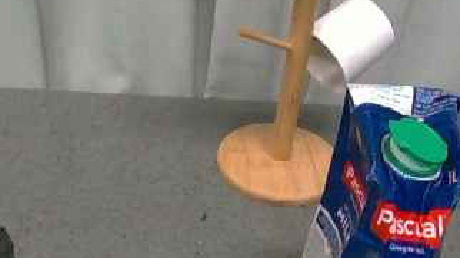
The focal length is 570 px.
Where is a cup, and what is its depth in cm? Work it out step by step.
Pixel: (355, 34)
Opposite edges: (321, 17), (369, 66)
Size in the image = sqrt((369 - 321)^2 + (66 - 17)^2) = 69 px
Actual size ≈ 6.3 cm
Depth = focal length * actual size / size in the image = 570 * 6.3 / 69 = 52.0 cm
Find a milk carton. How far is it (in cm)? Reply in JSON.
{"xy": [396, 187], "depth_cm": 28.9}
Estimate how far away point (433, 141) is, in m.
0.29
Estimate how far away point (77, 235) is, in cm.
49.3
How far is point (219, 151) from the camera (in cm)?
59.8
